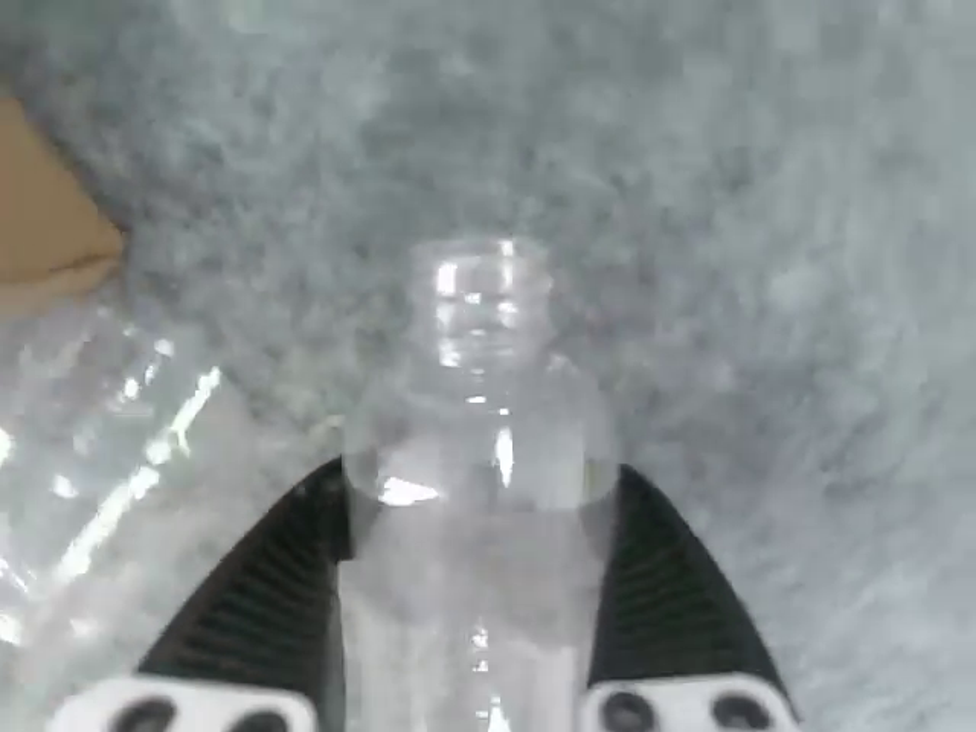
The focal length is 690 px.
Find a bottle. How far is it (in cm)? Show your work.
Position in the image: (479, 453)
Edges: (350, 482), (614, 488)
Apparent span = √((614 − 350)² + (488 − 482)²) = 264 px
True span ≈ 4.7 cm
Depth = focal length × true span / apparent span = 690 × 4.7 / 264 = 12.3 cm
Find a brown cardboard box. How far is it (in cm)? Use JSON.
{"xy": [58, 244], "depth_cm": 11.0}
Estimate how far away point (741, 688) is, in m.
0.078
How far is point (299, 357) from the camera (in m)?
0.128
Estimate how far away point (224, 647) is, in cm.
8.3
